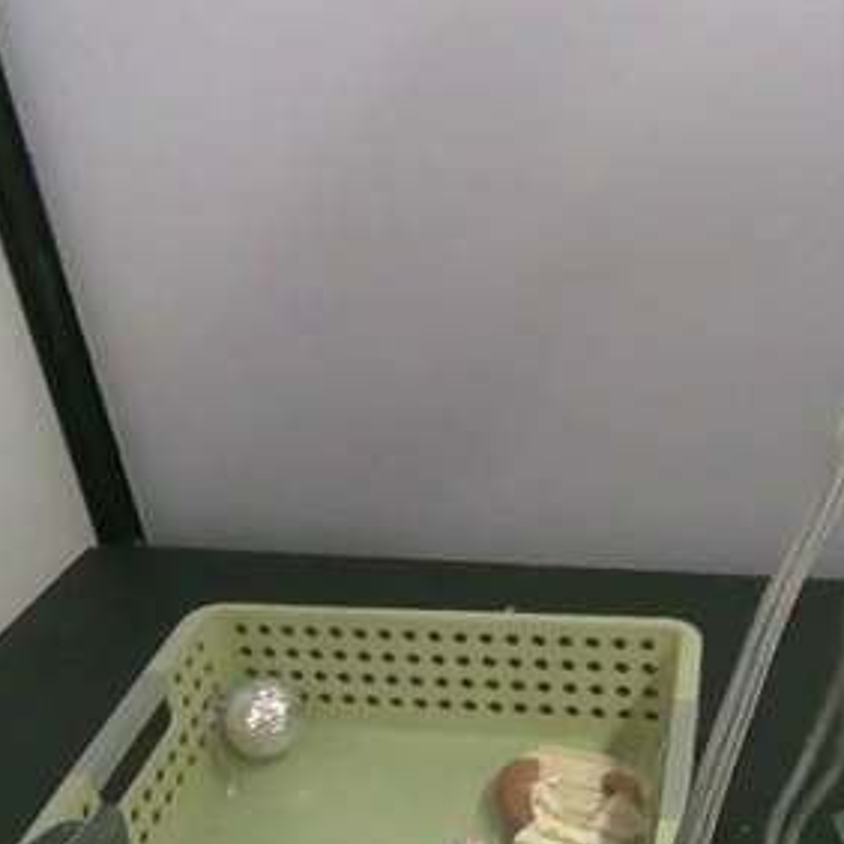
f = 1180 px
Prompt: I'm curious, is the silver ball at pixel (264, 710) narrower than 3 cm?
Response: No

Prompt: To be centred horizontally in the shot, must the silver ball at pixel (264, 710) move to the right or to the left?
Response: Right

Prompt: To bring the basket at pixel (423, 701) to the silver ball at pixel (264, 710), is the motion to the right or to the left in the image?
Response: Left

